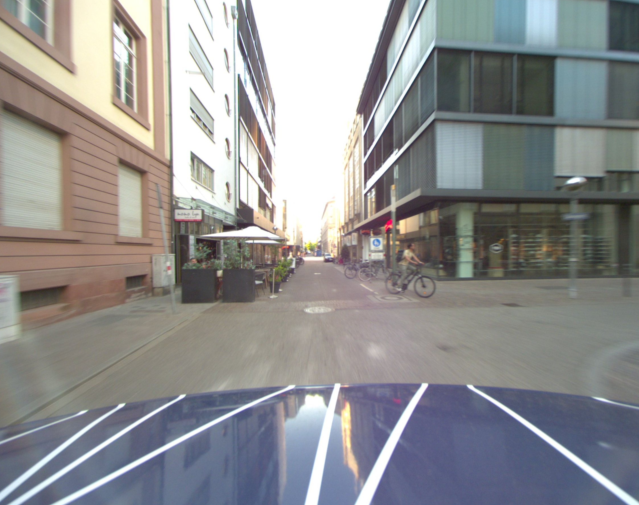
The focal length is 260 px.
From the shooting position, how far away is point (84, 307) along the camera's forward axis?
255 inches

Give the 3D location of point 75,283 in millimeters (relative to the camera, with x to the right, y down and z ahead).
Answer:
(-5437, 692, 6242)

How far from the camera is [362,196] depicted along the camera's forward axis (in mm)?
29666

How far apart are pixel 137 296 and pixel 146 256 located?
1314 millimetres

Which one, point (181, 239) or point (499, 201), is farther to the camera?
point (181, 239)

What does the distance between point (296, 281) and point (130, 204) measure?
825cm

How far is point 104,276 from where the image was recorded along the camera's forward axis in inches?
278

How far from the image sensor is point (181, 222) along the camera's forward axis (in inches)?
404

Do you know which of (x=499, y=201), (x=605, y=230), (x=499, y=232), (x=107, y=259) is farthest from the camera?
(x=499, y=232)

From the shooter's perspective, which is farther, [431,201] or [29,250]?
[431,201]

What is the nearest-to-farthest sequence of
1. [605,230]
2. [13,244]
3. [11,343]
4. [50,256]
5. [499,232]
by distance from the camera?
[11,343] → [13,244] → [50,256] → [605,230] → [499,232]

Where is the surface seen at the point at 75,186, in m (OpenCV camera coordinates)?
(-5.50, -1.50, 6.35)

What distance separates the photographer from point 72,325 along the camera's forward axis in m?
6.07

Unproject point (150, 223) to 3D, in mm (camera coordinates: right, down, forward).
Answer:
(-5580, -968, 9102)

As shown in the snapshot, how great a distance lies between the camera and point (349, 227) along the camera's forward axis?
131 ft

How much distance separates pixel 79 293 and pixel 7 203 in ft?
7.08

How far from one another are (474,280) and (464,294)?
317 centimetres

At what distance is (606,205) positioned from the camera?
11.8 metres

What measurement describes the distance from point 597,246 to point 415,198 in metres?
9.74

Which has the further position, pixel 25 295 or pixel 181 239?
pixel 181 239

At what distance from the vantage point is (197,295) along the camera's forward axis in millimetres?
7630

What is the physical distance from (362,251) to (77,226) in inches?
1042

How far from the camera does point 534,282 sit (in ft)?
38.3
